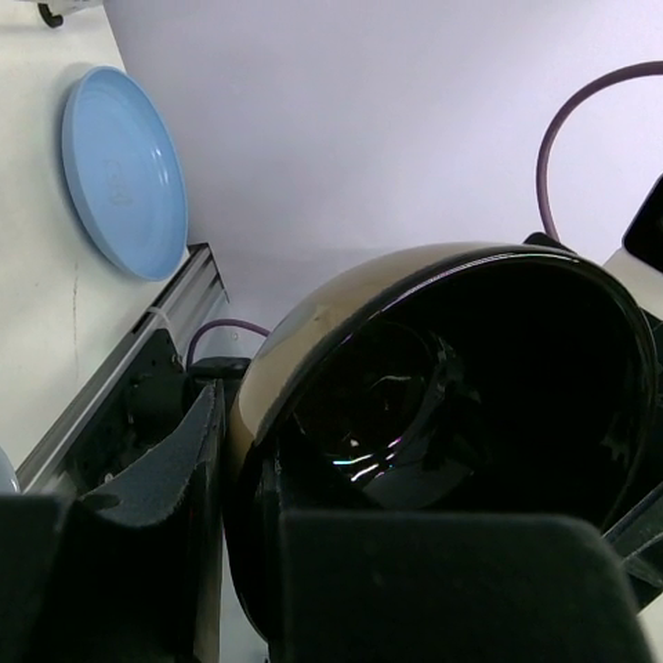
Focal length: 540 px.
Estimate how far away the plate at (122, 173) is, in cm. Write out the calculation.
True span ≈ 19.5 cm
Edges: (90, 69), (156, 281)
Span in the image = √((156 − 90)² + (281 − 69)²) = 222 px
Distance from the camera = focal length × true span / span in the image = 540 × 19.5 / 222 = 47.4 cm
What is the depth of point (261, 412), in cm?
10.8
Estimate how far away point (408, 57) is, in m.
0.561
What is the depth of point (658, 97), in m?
0.543
